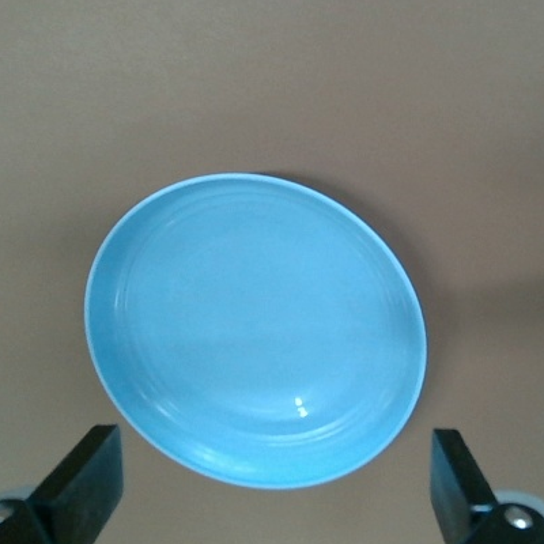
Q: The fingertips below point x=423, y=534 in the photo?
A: no
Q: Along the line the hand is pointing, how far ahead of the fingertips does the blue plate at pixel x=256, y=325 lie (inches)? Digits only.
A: 6.1
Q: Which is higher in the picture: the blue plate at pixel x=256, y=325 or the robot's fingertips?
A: the blue plate at pixel x=256, y=325
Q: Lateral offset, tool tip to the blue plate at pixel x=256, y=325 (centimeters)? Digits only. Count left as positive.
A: +2.4
